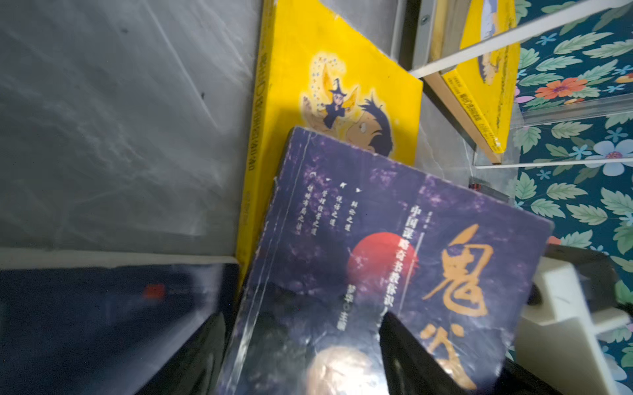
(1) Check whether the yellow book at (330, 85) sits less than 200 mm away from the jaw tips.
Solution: yes
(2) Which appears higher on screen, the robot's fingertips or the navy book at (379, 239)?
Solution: The navy book at (379, 239) is higher in the photo.
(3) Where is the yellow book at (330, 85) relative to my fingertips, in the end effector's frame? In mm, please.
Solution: Move the gripper 19 mm to the right, 86 mm up and 96 mm forward.
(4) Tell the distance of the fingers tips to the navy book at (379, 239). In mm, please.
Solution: My estimate: 51 mm.
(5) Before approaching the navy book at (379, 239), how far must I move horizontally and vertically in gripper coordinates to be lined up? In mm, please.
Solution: To line the gripper up with the navy book at (379, 239) in its own frame, it should move 38 mm to the right and 24 mm up.
